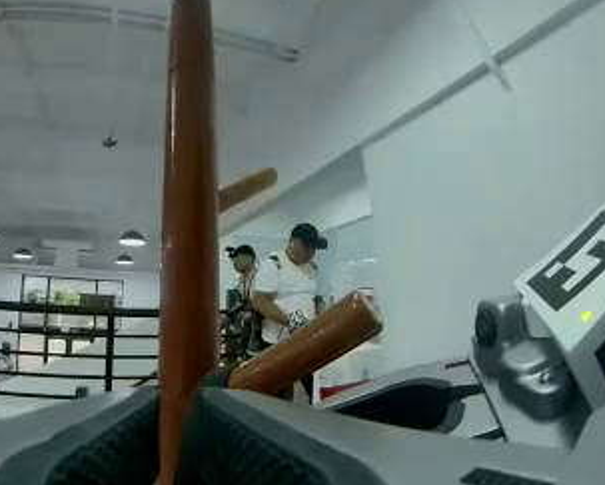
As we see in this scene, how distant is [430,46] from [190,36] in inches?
79.09

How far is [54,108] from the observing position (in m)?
2.677

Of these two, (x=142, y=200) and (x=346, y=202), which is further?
(x=142, y=200)

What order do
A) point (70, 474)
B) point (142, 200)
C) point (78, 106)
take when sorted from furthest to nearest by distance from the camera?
point (142, 200) → point (78, 106) → point (70, 474)

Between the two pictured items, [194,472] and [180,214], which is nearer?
[194,472]

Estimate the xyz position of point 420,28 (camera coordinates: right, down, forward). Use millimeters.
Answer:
(809, -1260, 1712)

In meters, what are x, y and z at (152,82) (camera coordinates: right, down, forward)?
(-1.553, -1.850, 2.857)

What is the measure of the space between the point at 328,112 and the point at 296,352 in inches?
103.64

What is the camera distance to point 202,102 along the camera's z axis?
0.524 feet

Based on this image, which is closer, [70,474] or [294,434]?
[70,474]

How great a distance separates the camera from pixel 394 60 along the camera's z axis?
1.909 metres

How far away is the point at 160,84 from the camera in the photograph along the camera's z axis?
292.6cm

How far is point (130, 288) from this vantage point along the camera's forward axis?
4.559 metres

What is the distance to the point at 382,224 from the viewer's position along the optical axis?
207.1 cm

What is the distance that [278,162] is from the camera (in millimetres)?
3141

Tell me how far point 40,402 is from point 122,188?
3.632 m

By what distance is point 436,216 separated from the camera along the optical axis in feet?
5.757

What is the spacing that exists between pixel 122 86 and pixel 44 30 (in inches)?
43.61

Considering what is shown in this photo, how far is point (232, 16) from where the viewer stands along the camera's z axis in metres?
2.242

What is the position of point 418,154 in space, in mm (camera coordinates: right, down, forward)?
(701, -504, 1844)

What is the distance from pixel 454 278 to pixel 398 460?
176.3 cm

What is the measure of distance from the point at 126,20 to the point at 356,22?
6.106ft

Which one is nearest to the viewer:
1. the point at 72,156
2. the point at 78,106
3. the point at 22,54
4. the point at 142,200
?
the point at 22,54
